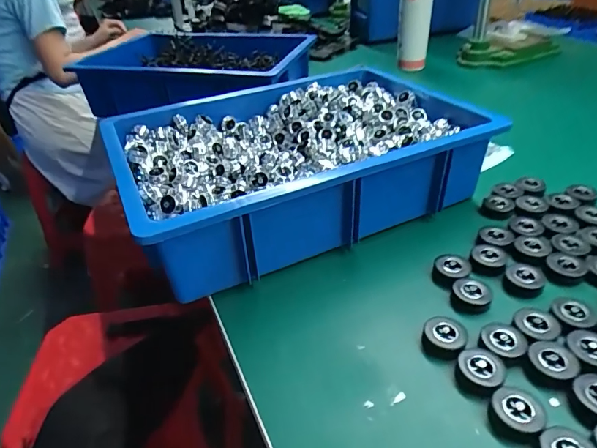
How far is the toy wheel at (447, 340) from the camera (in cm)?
37.1
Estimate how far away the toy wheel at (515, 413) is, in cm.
32.1
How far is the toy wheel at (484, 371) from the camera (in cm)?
34.3
